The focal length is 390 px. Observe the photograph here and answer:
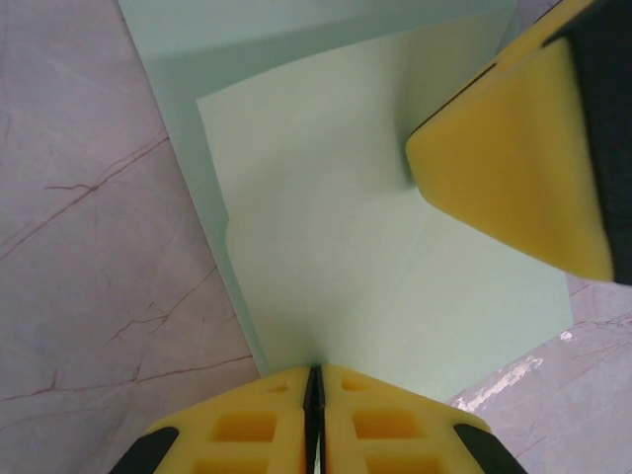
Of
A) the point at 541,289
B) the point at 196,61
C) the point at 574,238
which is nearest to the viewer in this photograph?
the point at 574,238

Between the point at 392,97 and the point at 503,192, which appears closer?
the point at 503,192

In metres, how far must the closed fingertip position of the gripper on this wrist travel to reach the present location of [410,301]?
0.032

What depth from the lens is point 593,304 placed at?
0.405ft

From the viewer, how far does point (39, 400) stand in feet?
0.243

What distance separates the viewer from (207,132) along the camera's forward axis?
8.0 centimetres

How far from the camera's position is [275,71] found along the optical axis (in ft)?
0.272

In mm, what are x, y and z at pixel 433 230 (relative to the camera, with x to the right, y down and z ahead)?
(32, -2, 100)

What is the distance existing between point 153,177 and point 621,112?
75 millimetres

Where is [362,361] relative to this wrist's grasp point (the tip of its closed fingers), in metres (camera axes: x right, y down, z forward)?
(0.012, -0.004, 0.004)

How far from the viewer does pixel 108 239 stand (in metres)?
0.075

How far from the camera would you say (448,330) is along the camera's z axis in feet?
0.344

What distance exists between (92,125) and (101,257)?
2.5 centimetres

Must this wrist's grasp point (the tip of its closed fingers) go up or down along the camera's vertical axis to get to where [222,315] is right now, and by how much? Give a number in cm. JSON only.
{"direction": "up", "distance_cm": 1.8}

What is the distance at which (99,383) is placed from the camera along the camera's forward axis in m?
0.077

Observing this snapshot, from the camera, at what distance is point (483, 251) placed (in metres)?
0.106

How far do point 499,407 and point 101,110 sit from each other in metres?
0.128

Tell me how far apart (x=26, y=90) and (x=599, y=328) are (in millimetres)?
166

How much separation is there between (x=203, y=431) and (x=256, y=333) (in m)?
0.028

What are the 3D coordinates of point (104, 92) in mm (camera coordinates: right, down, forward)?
(-39, -28, 73)

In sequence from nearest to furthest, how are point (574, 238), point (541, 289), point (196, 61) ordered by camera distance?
point (574, 238), point (196, 61), point (541, 289)

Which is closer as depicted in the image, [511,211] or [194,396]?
[511,211]

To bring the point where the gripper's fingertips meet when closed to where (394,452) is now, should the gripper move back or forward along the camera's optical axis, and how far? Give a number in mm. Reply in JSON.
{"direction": "back", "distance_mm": 37}

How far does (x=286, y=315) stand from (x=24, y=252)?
0.053 m

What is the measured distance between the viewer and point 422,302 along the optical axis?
3.98 inches

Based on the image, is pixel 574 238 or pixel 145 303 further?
pixel 145 303

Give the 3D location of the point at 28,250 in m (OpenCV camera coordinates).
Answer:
(-0.052, 0.002, 0.071)
